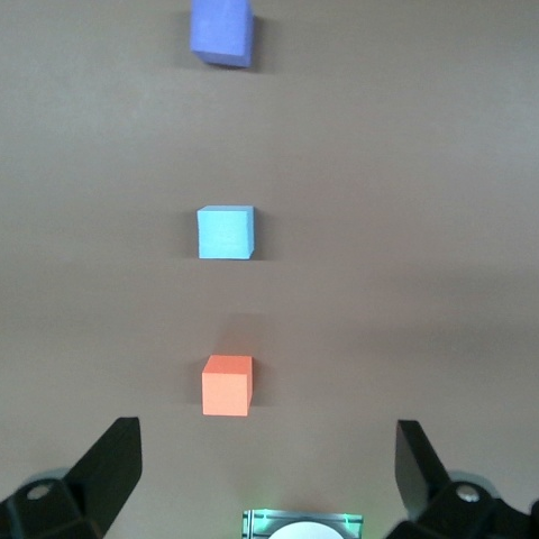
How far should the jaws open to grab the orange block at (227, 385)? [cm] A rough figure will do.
Just about 7 cm.
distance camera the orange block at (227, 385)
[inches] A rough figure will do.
It's about 23 in away.
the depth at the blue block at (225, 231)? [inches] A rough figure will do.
It's roughly 21 in from the lens.
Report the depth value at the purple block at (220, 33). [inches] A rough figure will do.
It's about 19 in away.
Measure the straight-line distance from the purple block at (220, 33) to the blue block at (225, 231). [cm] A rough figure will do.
Approximately 22 cm.
